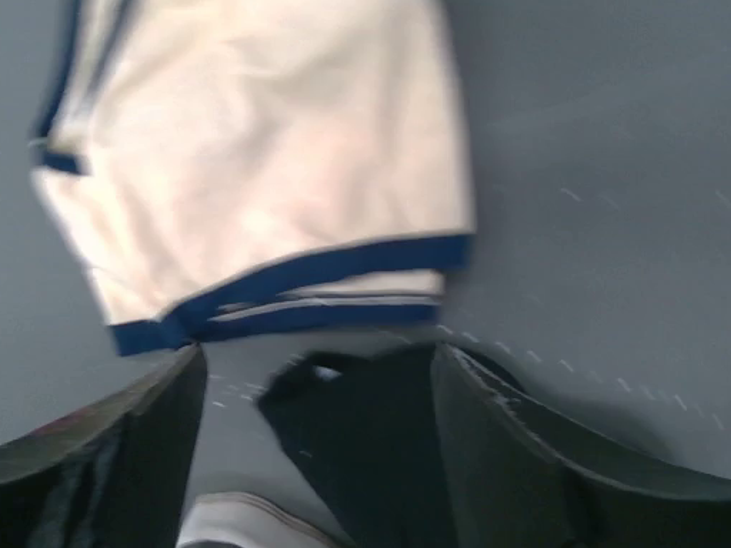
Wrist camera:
The distance from the camera to the black garment @ (354, 437) is 237 mm.
The depth of the point at (360, 241) is 226 mm.
The point at (261, 57) lies at roughly 209 mm from the camera.
Between the point at (59, 311) and the black garment @ (354, 437), the distance is 146 mm.
